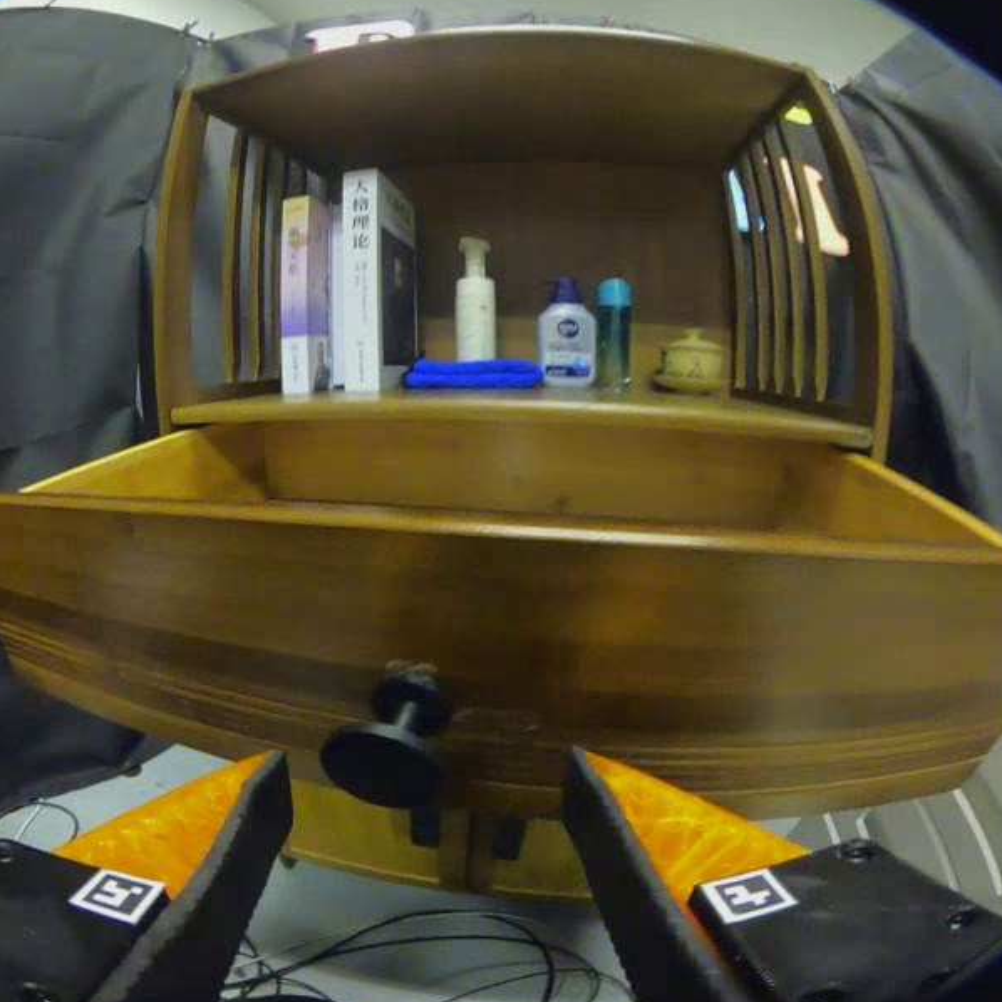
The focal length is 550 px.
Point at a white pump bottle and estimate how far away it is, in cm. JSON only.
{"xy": [475, 304], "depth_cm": 55.2}
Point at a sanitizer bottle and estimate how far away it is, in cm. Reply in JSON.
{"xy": [567, 337], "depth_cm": 53.6}
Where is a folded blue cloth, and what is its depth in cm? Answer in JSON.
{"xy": [473, 372], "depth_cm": 52.2}
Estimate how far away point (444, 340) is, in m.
0.67
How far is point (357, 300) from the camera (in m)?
0.48
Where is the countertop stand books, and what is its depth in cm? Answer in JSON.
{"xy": [351, 282], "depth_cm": 47.0}
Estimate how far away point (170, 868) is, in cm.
8.1
